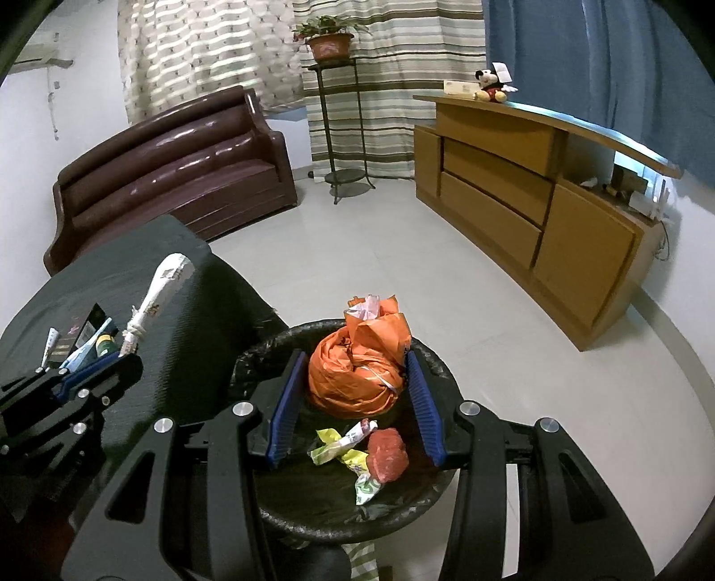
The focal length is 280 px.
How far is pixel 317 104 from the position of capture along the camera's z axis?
68.47 inches

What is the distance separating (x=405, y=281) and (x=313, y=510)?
0.97 meters

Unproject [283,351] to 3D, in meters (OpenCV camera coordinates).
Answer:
(-0.087, 0.072, 0.306)

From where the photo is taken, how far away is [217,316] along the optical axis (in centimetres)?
26.5

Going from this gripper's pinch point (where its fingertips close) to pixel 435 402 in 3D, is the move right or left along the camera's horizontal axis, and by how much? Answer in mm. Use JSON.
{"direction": "right", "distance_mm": 23}

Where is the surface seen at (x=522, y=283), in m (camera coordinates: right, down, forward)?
(0.657, -0.022, 0.974)

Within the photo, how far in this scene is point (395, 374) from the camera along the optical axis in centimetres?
10.6

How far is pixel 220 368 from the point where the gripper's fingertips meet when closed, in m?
0.19

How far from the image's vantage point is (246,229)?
162.9cm

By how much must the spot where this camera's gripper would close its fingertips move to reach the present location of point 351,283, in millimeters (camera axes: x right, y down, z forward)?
(-32, -61, 1007)

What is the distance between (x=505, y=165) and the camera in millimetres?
832

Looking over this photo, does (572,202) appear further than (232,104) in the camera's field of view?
No

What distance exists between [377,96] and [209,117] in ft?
4.16

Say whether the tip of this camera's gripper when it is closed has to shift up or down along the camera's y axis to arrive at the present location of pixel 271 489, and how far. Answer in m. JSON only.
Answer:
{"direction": "down", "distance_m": 0.156}

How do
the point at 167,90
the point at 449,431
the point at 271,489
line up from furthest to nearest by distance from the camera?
the point at 167,90 > the point at 271,489 > the point at 449,431

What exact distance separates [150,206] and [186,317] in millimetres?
1823

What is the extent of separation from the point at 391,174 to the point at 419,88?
2.292 feet

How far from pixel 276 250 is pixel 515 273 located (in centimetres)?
114.8

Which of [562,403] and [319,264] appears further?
[319,264]

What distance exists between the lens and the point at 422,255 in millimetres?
1227

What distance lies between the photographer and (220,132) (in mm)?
1655

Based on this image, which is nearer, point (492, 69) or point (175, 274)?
point (175, 274)

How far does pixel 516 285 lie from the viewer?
1009mm

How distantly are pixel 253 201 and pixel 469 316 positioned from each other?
1.41m

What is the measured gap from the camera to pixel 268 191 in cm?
161.9

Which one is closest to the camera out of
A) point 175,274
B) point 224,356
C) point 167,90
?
point 175,274

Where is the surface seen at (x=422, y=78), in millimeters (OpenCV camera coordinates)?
(414, -1360, 1370)
